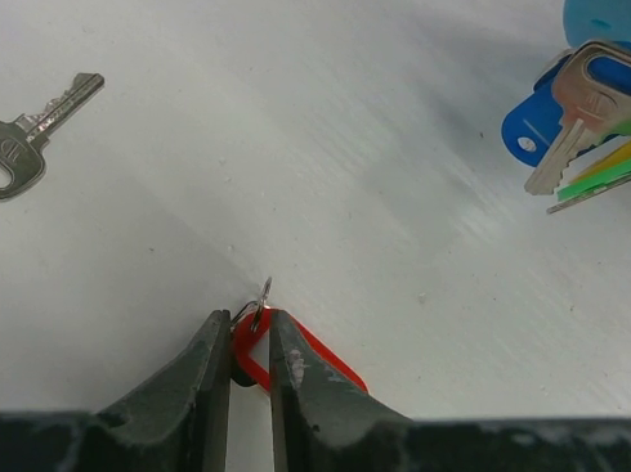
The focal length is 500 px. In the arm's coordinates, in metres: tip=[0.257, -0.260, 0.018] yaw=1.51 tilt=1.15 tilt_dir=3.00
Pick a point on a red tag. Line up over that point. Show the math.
Red tag: pixel (256, 369)
Going straight down, the gripper lands at: (244, 324)
Error right in the image ≈ 0.004 m
Error up in the image ≈ -0.014 m
Image right, in the arm's axes = (cos(yaw), sin(yaw)) = (cos(1.51), sin(1.51)) = (0.061, 0.998)
Image up, in the arm's axes = (-sin(yaw), cos(yaw)) = (-0.998, 0.061)
Move = error right * image right + error up * image up = 0.004 * (0.061, 0.998) + (-0.014) * (-0.998, 0.061) = (0.014, 0.003) m
New position = tip + move = (0.257, -0.260) + (0.014, 0.003) = (0.271, -0.257) m
Length of the move = sqrt(0.014^2 + 0.003^2) = 0.014 m
Lined up before moving (within 0.02 m)? 0.014 < 0.02, so yes
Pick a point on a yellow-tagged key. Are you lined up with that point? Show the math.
Yellow-tagged key: pixel (5, 161)
Going straight down, the gripper lands at: (244, 324)
Error right in the image ≈ -0.075 m
Error up in the image ≈ 0.049 m
Image right, in the arm's axes = (cos(yaw), sin(yaw)) = (cos(1.51), sin(1.51)) = (0.061, 0.998)
Image up, in the arm's axes = (-sin(yaw), cos(yaw)) = (-0.998, 0.061)
Move = error right * image right + error up * image up = -0.075 * (0.061, 0.998) + 0.049 * (-0.998, 0.061) = (-0.053, -0.072) m
New position = tip + move = (0.257, -0.260) + (-0.053, -0.072) = (0.204, -0.332) m
Length of the move = sqrt((-0.053)^2 + (-0.072)^2) = 0.089 m
Lined up (within 0.02 m)? 0.089 >= 0.02, so no
